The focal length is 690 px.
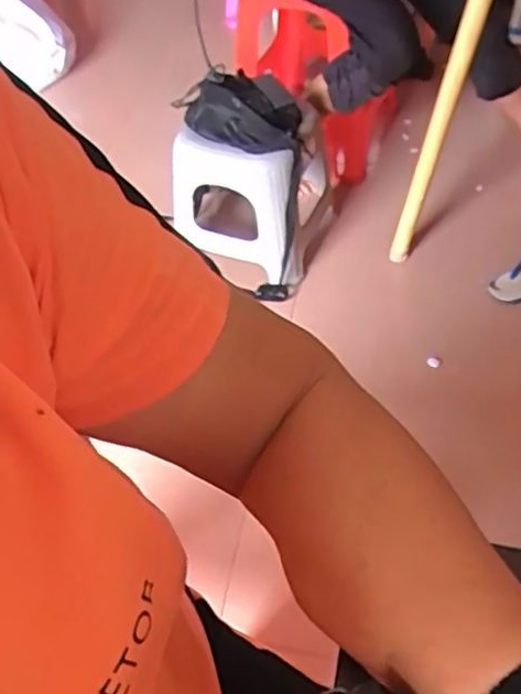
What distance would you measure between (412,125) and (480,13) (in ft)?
1.916

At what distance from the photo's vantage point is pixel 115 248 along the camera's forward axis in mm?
254

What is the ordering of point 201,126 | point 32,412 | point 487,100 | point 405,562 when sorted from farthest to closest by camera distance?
1. point 487,100
2. point 201,126
3. point 405,562
4. point 32,412

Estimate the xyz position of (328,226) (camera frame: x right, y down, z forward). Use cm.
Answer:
(16.2, -28.6, 161.7)

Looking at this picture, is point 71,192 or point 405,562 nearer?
point 71,192

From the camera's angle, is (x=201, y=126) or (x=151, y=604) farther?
(x=201, y=126)

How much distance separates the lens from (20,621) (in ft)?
0.763

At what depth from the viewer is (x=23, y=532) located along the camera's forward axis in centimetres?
22.8

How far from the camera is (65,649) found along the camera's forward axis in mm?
245

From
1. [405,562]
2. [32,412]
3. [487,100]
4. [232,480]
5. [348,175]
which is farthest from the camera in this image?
[348,175]

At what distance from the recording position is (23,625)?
0.233 metres

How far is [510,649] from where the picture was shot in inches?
9.51

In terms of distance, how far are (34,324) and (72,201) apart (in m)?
0.048

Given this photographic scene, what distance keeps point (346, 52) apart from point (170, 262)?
1204 mm

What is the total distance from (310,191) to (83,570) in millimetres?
1455

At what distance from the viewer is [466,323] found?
145.7 cm

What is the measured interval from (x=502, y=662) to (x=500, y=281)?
1.345 m

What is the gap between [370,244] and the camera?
1542mm

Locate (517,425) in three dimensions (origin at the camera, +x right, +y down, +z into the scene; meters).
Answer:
(0.502, 0.154, 1.340)

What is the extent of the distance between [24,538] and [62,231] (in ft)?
0.337

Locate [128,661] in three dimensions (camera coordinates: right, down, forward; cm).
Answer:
(-4.9, 11.6, 25.7)

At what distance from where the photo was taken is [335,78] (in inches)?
53.68

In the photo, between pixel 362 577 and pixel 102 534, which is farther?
pixel 362 577
